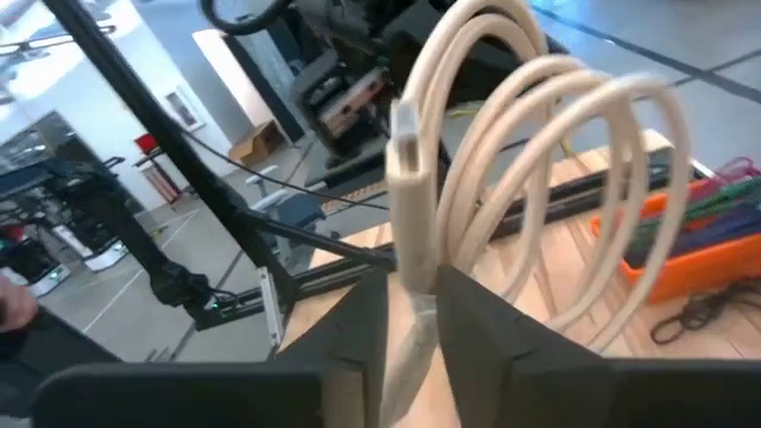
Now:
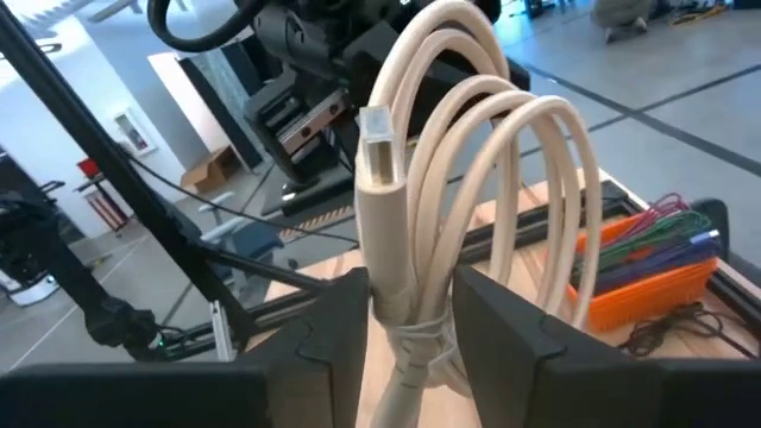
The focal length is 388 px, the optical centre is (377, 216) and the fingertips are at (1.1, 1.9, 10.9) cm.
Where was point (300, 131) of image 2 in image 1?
[340, 109]
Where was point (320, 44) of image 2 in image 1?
[360, 21]
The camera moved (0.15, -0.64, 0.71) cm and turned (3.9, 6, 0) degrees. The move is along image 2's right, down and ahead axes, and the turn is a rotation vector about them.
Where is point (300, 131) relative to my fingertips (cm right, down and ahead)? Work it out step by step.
Same point in image 1: (340, 109)
Lens distortion: small
With the camera's turn undone = (340, 109) rotated by (-3.9, -6, 0) degrees = (299, 136)
Parallax in y = 136 - 131 = 5 px, too small to triangulate
Estimated depth ≈ 19.9 cm
Right of the camera = (x - centre x) × depth / focal length = (300 - 377) × 19.9 / 388 = -3.9 cm
Down from the camera = (y - centre y) × depth / focal length = (131 - 216) × 19.9 / 388 = -4.4 cm
From the fingertips = (right, down, depth) - fingertips = (-3.9, -4.4, 19.9) - (1.1, 1.9, 10.9) = (-5.0, -6.3, 9.0) cm
Would the fingertips close on that exact spot? no
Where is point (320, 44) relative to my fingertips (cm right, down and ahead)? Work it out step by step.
Same point in image 1: (360, 21)
Lens distortion: small
With the camera's turn undone = (360, 21) rotated by (-3.9, -6, 0) degrees = (320, 51)
Parallax in y = 51 - 44 = 7 px, too small to triangulate
Estimated depth ≈ 21.4 cm
Right of the camera = (x - centre x) × depth / focal length = (320 - 377) × 21.4 / 388 = -3.1 cm
Down from the camera = (y - centre y) × depth / focal length = (44 - 216) × 21.4 / 388 = -9.5 cm
From the fingertips = (right, down, depth) - fingertips = (-3.1, -9.5, 21.4) - (1.1, 1.9, 10.9) = (-4.2, -11.4, 10.5) cm
Would the fingertips close on that exact spot? no
